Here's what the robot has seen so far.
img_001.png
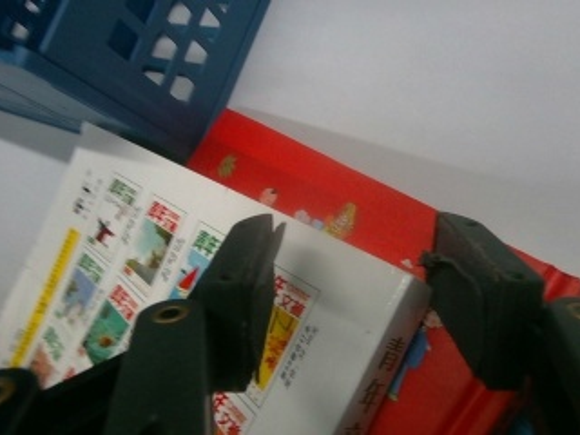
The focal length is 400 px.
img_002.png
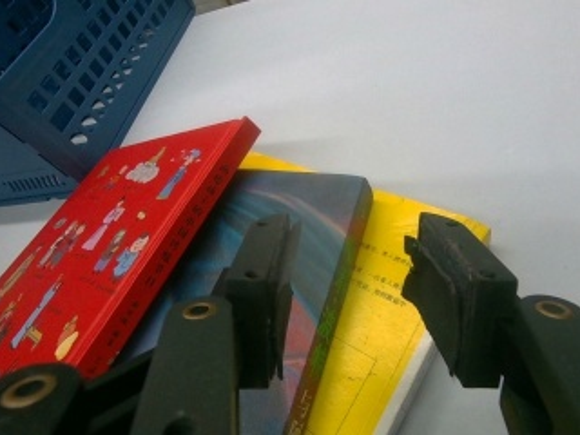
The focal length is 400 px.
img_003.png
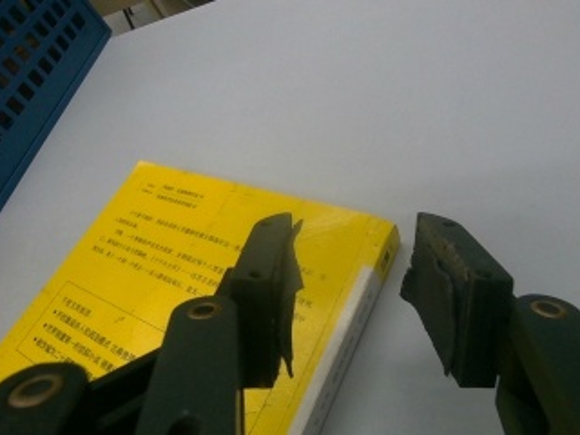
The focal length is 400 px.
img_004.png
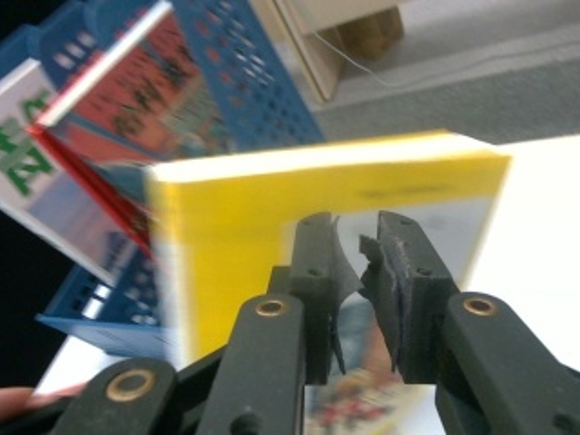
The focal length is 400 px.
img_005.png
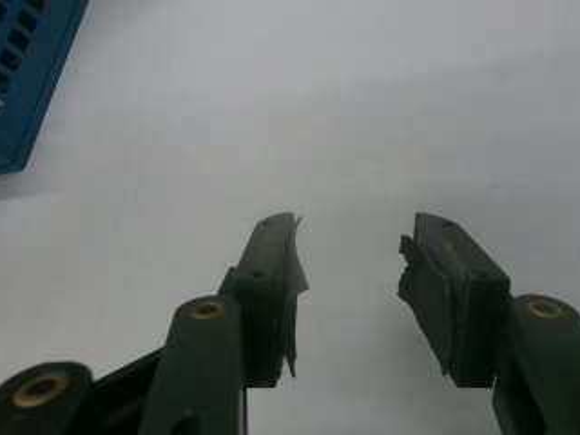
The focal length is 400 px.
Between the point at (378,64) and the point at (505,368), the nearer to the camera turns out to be the point at (505,368).
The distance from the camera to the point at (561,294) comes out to 0.113 metres.
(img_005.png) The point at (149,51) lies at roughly 0.259 metres from the camera.
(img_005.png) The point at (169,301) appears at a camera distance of 0.179 metres.
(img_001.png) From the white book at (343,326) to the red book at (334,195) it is 0.048 metres.
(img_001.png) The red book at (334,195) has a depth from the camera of 0.139 metres.
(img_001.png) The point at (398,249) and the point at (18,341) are 0.185 metres apart.
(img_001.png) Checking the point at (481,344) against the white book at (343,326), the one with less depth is the point at (481,344).
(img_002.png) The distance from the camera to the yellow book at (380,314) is 0.153 metres.
